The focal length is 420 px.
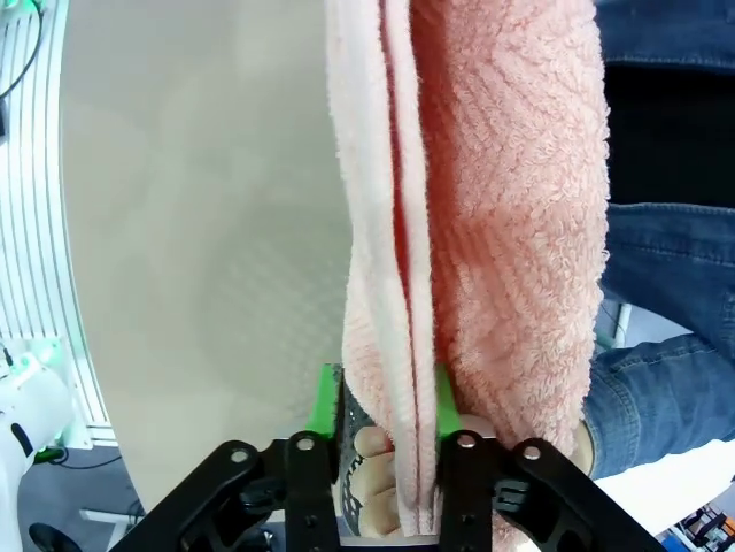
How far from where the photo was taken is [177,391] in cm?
52.4

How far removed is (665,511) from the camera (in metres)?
0.91

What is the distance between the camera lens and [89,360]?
624 millimetres

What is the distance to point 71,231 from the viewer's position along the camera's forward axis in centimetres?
43.9

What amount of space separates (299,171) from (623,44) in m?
0.39

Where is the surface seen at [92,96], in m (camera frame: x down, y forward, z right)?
(-0.235, 0.399, -0.346)

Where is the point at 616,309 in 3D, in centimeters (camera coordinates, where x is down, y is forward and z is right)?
(12.7, 177.6, 120.2)

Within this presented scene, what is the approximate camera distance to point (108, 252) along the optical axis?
1.500 ft

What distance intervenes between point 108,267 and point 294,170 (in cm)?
27.2

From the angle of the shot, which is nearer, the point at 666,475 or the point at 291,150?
the point at 291,150

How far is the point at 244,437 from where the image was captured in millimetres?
563

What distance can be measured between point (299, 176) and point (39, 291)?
0.53 metres

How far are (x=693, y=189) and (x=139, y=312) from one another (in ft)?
2.06

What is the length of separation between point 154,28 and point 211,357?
17.09 inches

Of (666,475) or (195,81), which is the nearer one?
(195,81)

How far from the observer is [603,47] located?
336mm

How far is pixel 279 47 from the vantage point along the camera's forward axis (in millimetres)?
432

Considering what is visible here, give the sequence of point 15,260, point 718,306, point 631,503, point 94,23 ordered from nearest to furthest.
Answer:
1. point 718,306
2. point 94,23
3. point 15,260
4. point 631,503

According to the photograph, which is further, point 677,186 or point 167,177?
point 167,177

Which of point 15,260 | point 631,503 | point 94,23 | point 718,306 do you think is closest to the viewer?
point 718,306

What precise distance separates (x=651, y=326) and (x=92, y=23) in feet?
7.83

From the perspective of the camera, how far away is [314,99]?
45.8 cm

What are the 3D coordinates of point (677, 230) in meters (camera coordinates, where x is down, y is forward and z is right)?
(-0.048, 0.300, 0.278)
